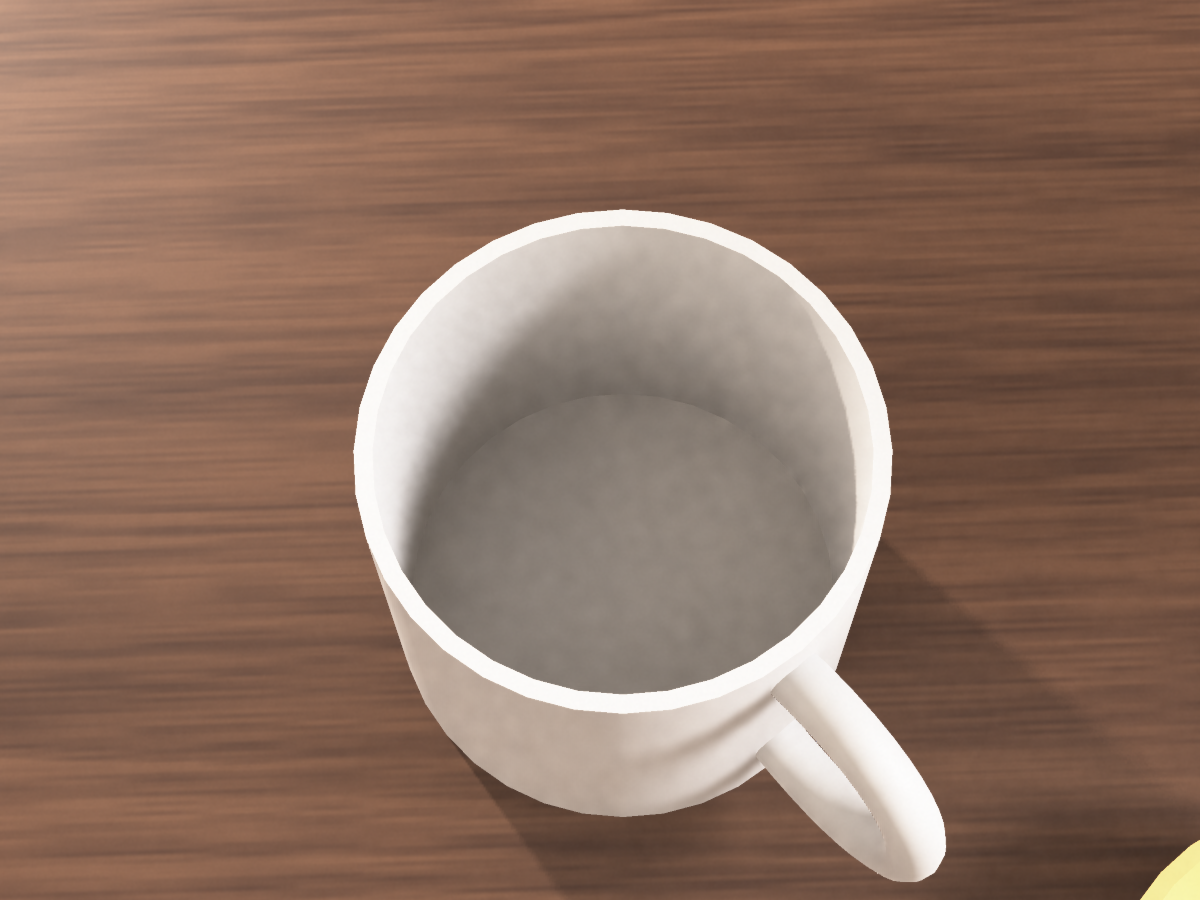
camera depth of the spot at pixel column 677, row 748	37 cm
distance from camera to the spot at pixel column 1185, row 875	39 cm
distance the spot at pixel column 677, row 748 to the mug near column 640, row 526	7 cm
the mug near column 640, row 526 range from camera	43 cm
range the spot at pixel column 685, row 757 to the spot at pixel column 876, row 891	6 cm
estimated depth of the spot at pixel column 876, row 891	41 cm
